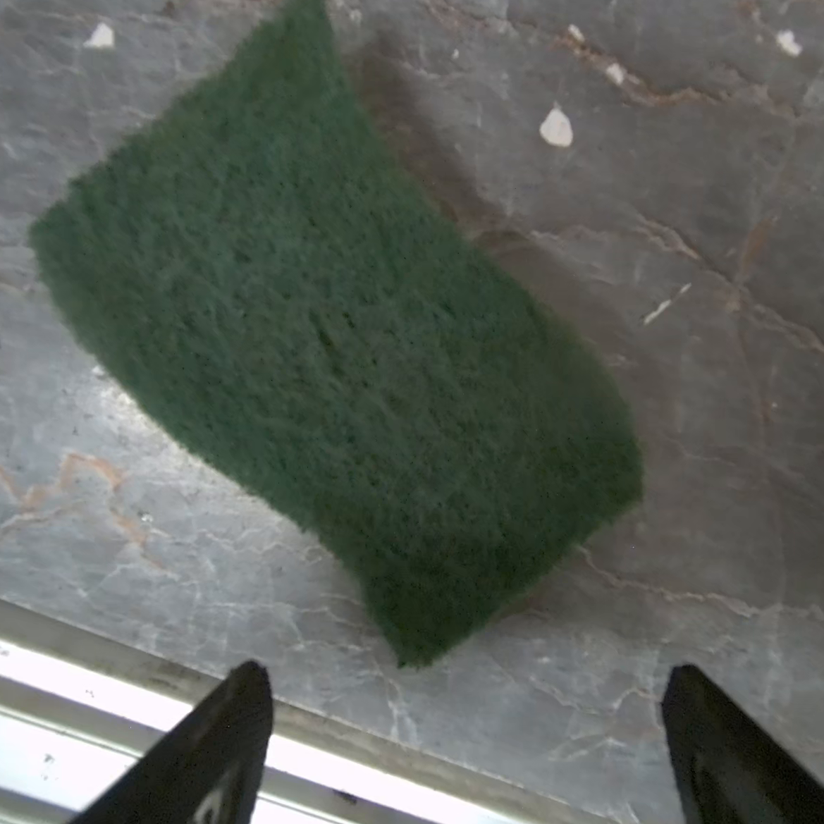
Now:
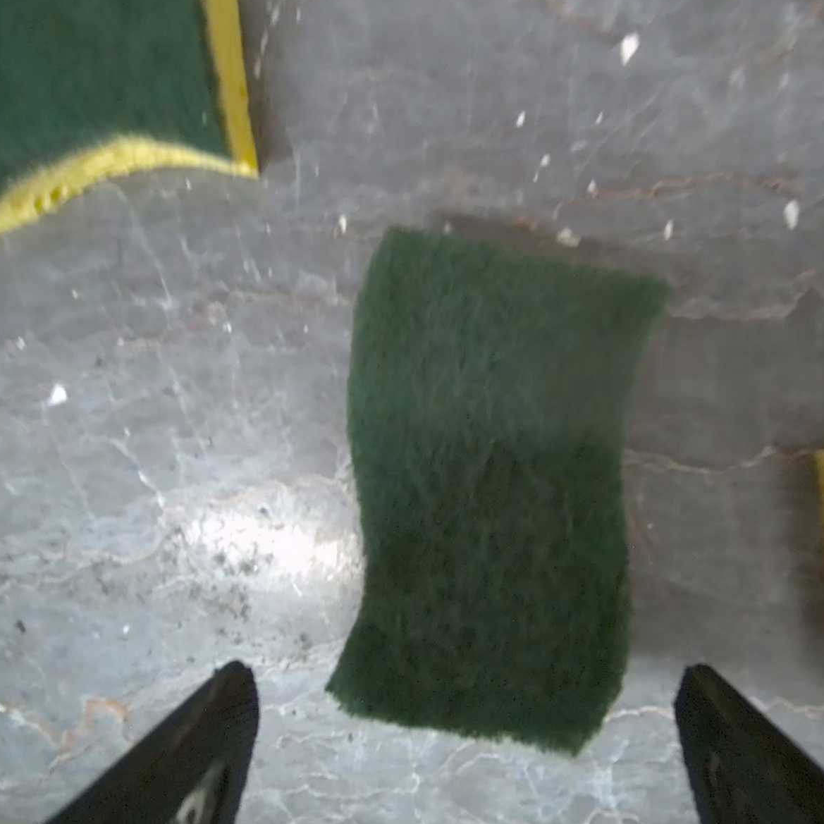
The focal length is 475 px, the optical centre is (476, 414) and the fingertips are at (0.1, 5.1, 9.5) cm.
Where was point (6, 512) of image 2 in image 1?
out of view
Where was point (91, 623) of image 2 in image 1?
[92, 358]
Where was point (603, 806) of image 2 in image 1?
[640, 685]
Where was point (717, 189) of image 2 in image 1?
out of view
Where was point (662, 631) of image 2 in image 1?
[751, 519]
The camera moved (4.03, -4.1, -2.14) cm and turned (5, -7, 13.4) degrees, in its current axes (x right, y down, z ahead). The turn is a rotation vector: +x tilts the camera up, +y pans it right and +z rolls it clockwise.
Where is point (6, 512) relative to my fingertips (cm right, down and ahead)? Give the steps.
Match in image 1: out of view, so can't triangulate
Depth by eye ≈ 13.8 cm
Right of the camera ≈ -13.7 cm
Down from the camera ≈ 2.7 cm
From the fingertips = (right, down, depth) - fingertips = (-13.7, 2.7, 13.8) - (0.1, 5.1, 9.5) = (-13.8, -2.4, 4.3) cm
Would the fingertips close on that exact spot? no
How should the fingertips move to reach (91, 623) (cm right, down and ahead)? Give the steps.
Match in image 1: (92, 358)
Lens distortion: small, but non-square pixels can throw off triangulation
Depth by eye ≈ 14.1 cm
Right of the camera ≈ -11.4 cm
Down from the camera ≈ 5.8 cm
From the fingertips = (right, down, depth) - fingertips = (-11.4, 5.8, 14.1) - (0.1, 5.1, 9.5) = (-11.5, 0.7, 4.6) cm
Would the fingertips close on that exact spot? no
